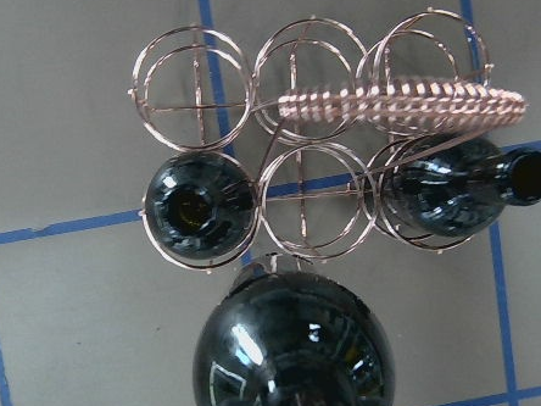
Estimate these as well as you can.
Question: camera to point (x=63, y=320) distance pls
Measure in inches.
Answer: I'd estimate 20.4 in.

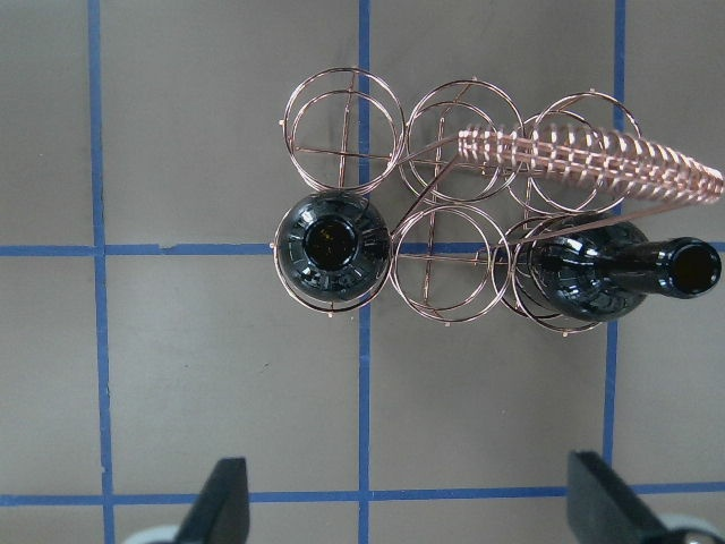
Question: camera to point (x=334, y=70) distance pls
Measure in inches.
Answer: I'd estimate 18.0 in.

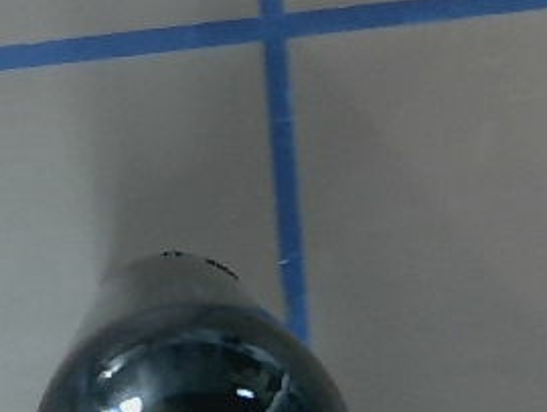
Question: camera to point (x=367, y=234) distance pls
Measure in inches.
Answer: I'd estimate 15.6 in.

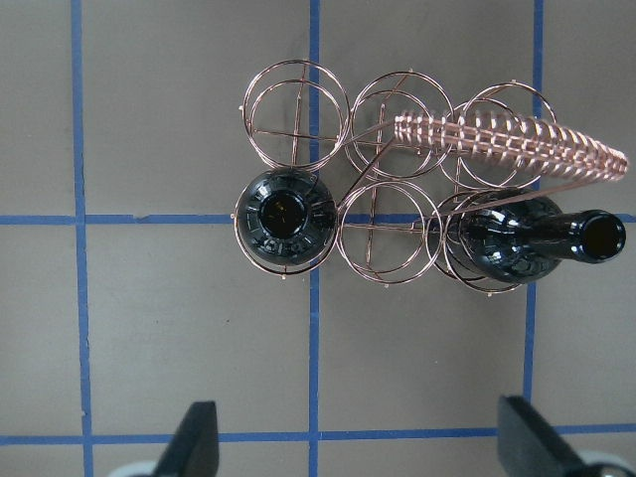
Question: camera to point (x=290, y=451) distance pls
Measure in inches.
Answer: I'd estimate 19.8 in.

